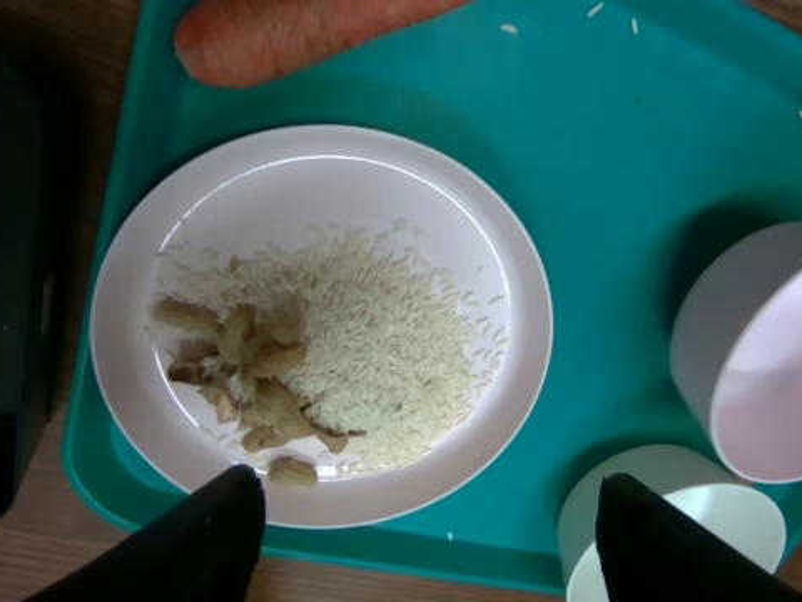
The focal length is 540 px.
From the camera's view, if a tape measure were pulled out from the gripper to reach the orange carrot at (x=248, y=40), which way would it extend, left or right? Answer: Left.
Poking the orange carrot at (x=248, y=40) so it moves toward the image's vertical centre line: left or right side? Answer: Left.
